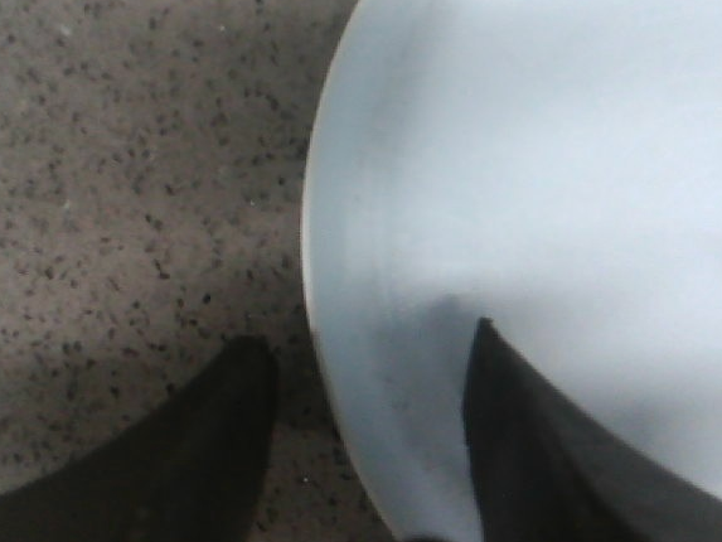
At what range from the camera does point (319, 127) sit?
0.127 meters

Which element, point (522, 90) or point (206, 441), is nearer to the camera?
point (206, 441)

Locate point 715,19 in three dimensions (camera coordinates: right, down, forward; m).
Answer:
(0.078, -0.055, 0.133)

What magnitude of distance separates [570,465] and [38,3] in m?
0.133

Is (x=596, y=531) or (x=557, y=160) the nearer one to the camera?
(x=596, y=531)

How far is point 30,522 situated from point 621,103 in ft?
0.422

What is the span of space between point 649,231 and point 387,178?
0.058 metres

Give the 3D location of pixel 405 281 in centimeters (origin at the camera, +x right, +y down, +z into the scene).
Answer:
(0.9, 0.2, 13.0)

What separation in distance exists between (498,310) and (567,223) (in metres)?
0.024

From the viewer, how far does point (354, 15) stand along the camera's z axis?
0.406 feet

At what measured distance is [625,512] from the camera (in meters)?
0.068

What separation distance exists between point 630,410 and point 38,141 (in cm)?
13.6

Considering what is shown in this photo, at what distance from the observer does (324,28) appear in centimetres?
13.1

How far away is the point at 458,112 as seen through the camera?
13.1cm

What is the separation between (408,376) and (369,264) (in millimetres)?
25

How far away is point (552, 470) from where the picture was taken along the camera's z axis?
8.3 cm

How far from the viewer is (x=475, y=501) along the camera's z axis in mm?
129

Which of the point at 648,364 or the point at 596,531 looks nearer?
the point at 596,531

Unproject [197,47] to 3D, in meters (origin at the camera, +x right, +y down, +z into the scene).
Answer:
(-0.035, -0.047, 0.130)

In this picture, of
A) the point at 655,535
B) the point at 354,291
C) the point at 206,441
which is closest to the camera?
the point at 655,535

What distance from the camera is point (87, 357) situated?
0.130m

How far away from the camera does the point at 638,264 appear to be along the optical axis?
0.437 feet

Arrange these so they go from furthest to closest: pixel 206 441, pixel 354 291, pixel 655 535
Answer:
pixel 354 291 → pixel 206 441 → pixel 655 535
